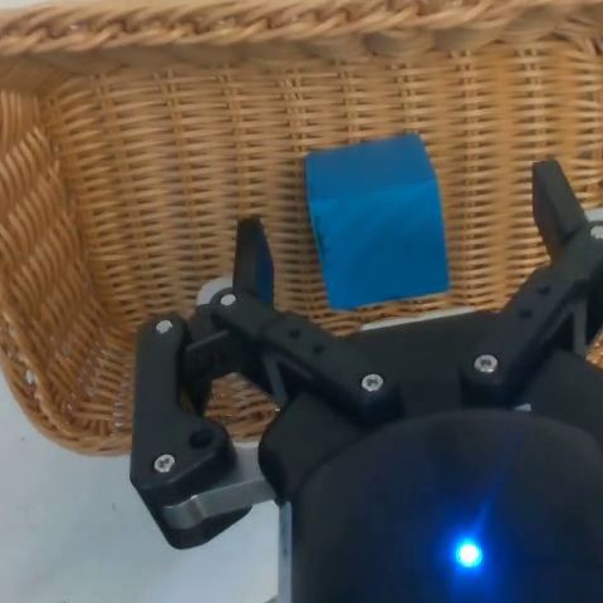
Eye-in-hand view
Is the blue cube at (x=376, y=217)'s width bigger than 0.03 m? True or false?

True.

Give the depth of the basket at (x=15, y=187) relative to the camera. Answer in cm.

It's about 30.7 cm away.

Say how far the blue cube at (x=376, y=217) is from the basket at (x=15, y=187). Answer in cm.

About 14.4 cm.

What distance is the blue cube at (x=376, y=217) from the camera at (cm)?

Maybe 28.4 cm.

